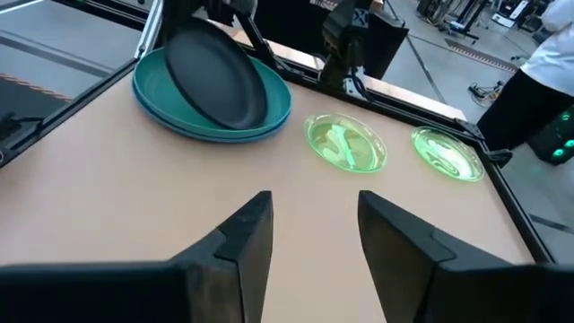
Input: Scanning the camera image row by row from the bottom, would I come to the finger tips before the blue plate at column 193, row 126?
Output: Yes
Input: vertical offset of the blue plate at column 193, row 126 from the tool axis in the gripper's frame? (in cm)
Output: Down by 4.0 centimeters
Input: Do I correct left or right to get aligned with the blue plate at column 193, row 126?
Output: Left
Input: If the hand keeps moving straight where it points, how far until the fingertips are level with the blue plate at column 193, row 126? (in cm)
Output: 29.6 centimeters
